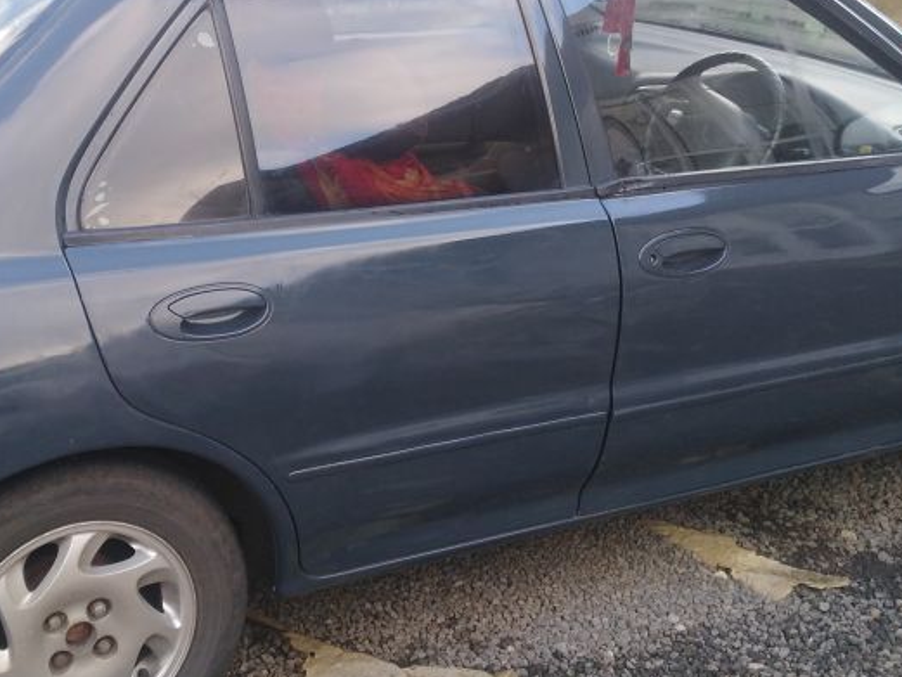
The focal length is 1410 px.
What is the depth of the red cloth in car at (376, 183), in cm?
272.5
